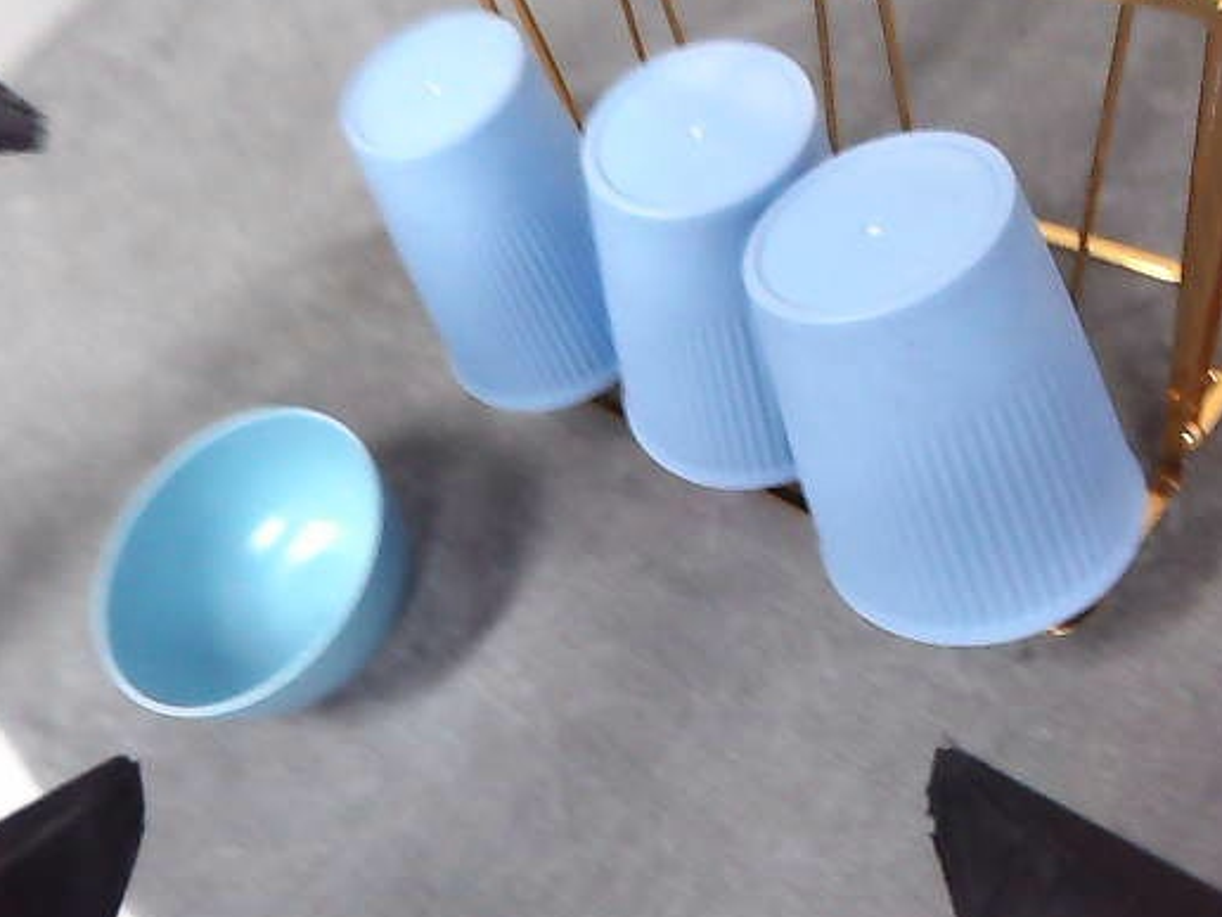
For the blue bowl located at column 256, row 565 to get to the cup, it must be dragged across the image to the right.
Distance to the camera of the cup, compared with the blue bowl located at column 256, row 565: closer.
